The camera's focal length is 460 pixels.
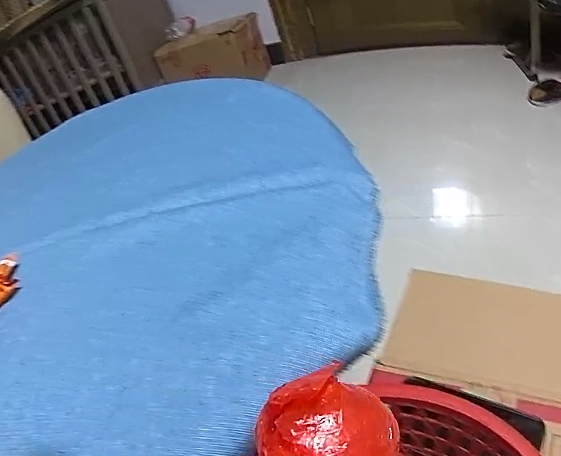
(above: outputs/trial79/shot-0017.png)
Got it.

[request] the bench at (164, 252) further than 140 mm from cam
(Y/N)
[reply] Y.
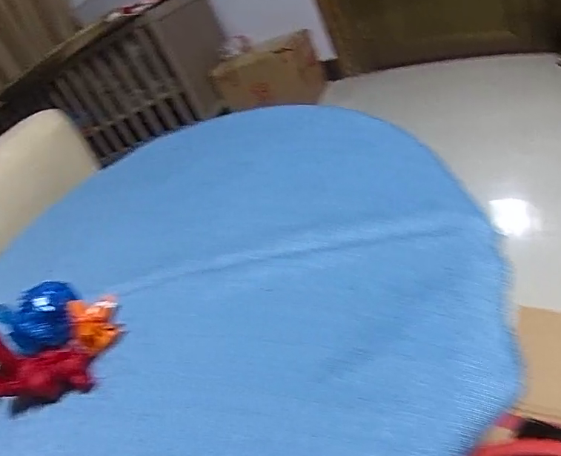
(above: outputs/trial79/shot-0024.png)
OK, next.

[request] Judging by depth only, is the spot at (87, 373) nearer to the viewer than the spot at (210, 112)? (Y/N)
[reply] Y.
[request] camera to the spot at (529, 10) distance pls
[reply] The camera is separated from the spot at (529, 10) by 2008 mm.
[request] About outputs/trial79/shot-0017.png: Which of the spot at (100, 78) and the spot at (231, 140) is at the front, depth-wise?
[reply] Between the spot at (100, 78) and the spot at (231, 140), the one more in the foreground is the spot at (231, 140).
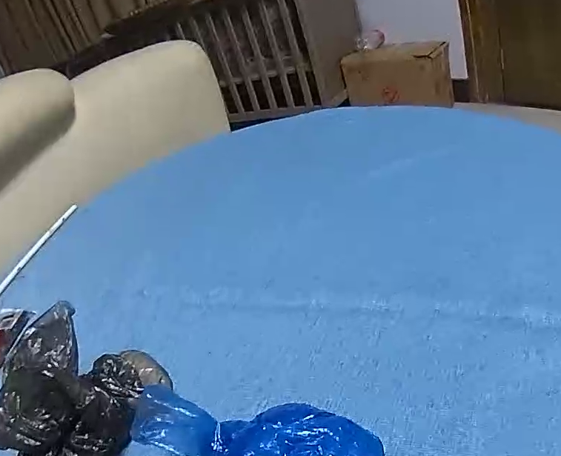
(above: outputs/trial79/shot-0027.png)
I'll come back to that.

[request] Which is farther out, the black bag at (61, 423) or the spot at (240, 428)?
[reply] In this photo, of the black bag at (61, 423) and the spot at (240, 428), the more distant one is the black bag at (61, 423).
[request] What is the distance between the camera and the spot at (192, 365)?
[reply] The distance from the camera to the spot at (192, 365) is 297 mm.
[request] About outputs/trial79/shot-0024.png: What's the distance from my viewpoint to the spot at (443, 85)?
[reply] The camera sees the spot at (443, 85) at a depth of 2068 mm.
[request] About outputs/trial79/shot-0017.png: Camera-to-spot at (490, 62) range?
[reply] Measured from the camera, the spot at (490, 62) is 2013 mm away.
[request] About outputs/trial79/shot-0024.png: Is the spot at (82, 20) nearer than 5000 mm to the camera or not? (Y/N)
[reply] Y.
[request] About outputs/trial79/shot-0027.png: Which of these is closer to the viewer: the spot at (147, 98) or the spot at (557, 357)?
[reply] Between the spot at (557, 357) and the spot at (147, 98), the nearer to the camera turns out to be the spot at (557, 357).
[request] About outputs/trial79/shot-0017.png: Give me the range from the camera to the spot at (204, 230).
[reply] The distance from the camera to the spot at (204, 230) is 352 mm.
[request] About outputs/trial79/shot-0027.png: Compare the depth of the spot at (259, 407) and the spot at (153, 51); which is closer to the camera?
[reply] Of the spot at (259, 407) and the spot at (153, 51), nearest the camera position is the spot at (259, 407).
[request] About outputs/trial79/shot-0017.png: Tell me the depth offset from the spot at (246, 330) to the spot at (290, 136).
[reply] The depth of the spot at (290, 136) exceeds that of the spot at (246, 330) by 181 mm.
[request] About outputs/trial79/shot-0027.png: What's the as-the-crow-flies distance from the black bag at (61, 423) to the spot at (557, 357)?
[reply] The black bag at (61, 423) and the spot at (557, 357) sit about 291 mm from each other.
